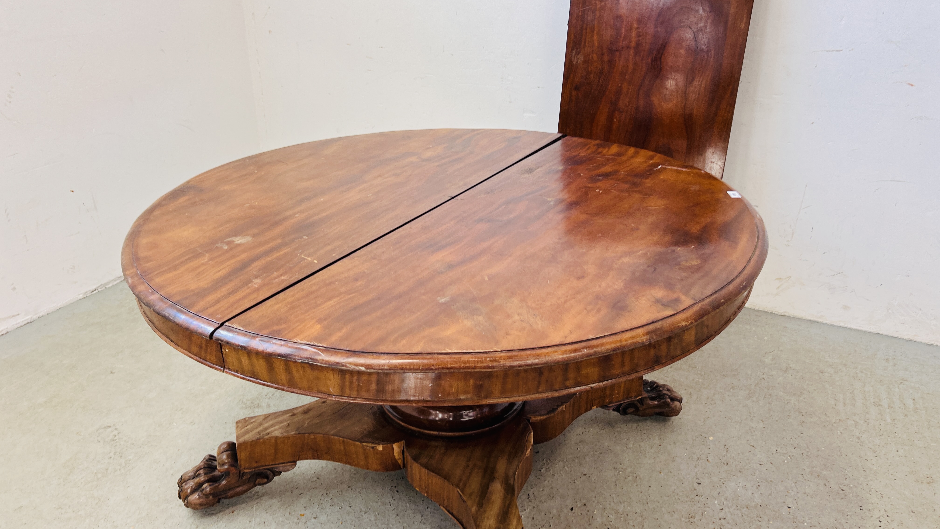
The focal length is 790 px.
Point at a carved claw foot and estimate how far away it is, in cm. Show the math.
Location: (222, 478)
Edge pixels: (180, 488), (295, 463)
Size in pixels = √((295 − 180)² + (488 − 463)²) = 118 px
Real size ≈ 25.0 cm
Distance from the camera = focal length × real size ÷ size in pixels = 790 × 25.0 ÷ 118 = 167.4 cm
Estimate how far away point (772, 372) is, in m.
2.17
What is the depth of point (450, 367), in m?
1.03
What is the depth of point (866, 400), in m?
2.04
